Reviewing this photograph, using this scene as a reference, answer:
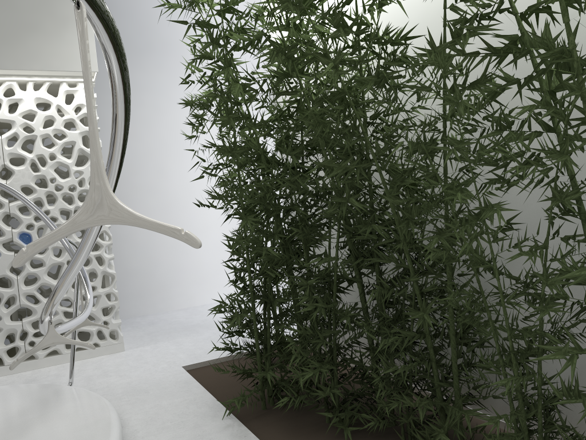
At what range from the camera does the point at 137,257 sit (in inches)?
321

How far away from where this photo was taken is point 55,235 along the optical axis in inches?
43.5

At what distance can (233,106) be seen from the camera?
3.62 meters

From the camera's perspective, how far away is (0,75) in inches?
211

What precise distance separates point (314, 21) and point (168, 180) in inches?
213

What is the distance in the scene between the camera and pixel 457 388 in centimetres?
273

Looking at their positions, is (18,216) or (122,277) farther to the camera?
(122,277)

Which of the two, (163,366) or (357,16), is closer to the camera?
(357,16)

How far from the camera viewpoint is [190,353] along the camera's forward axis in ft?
17.9

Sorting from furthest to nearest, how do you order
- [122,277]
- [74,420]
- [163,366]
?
[122,277] > [163,366] > [74,420]

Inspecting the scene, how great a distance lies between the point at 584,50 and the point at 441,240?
1.11 meters

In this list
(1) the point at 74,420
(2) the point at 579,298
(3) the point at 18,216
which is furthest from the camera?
(3) the point at 18,216

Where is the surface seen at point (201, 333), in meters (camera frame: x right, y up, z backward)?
(-1.14, -1.42, -6.36)

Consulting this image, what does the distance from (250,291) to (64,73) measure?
140 inches

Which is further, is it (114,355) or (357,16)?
(114,355)

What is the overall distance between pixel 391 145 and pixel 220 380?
2.85 m

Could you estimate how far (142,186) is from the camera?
324 inches

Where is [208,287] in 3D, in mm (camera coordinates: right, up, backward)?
(-1439, -1156, -8649)

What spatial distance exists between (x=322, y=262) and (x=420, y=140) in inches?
38.1

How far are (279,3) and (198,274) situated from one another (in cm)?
644

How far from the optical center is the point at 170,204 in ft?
27.6

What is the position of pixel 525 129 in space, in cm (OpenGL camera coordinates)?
(124, 48, -271)

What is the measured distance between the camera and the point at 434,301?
2611 mm
